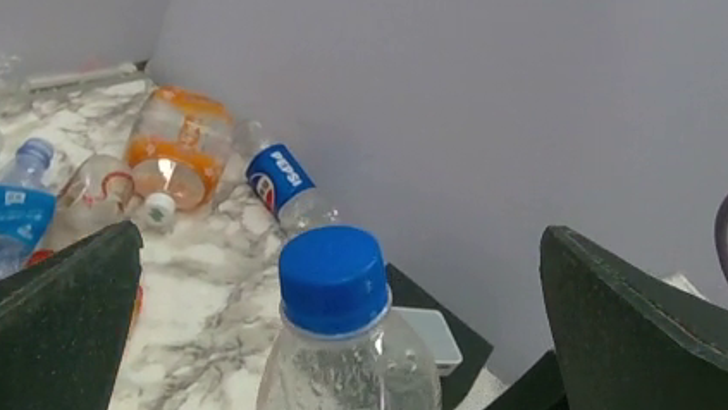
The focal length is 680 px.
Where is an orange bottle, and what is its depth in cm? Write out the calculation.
Pixel: (178, 149)
Edge pixels: (131, 132), (224, 163)
Size in pixels = √((224 − 131)² + (163 − 132)²) = 98 px
Actual size ≈ 10.4 cm
Distance from the camera = focal length × actual size / size in pixels = 680 × 10.4 / 98 = 72.2 cm
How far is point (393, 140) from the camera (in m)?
0.816
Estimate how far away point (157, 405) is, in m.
0.550
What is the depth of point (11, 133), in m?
0.715
